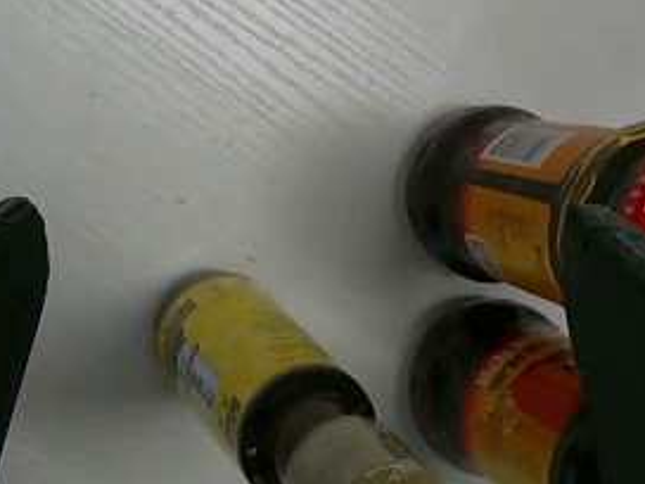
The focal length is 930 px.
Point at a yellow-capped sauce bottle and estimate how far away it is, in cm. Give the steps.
Location: (273, 399)
Edges: (248, 480), (352, 379)
Size in the image = √((352 − 248)² + (480 − 379)²) = 145 px
True size ≈ 3.5 cm
Distance = focal length × true size ÷ size in the image = 930 × 3.5 ÷ 145 = 22.4 cm
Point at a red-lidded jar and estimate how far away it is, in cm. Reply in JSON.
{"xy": [496, 179], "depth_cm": 29.7}
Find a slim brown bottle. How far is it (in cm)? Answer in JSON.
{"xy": [496, 387], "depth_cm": 31.1}
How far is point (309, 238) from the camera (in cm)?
34.0
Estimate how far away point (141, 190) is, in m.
0.316
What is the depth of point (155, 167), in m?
0.318
